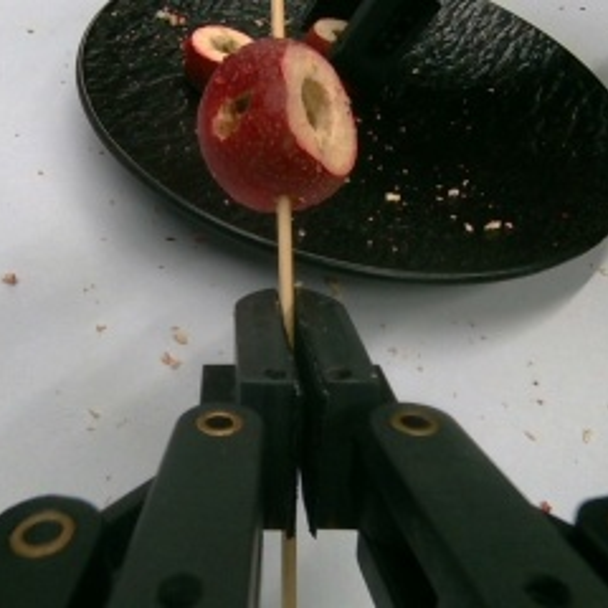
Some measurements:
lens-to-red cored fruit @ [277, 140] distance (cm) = 8.4
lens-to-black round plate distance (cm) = 19.1
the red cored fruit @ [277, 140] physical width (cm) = 2.5
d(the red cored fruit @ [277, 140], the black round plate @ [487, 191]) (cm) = 13.6
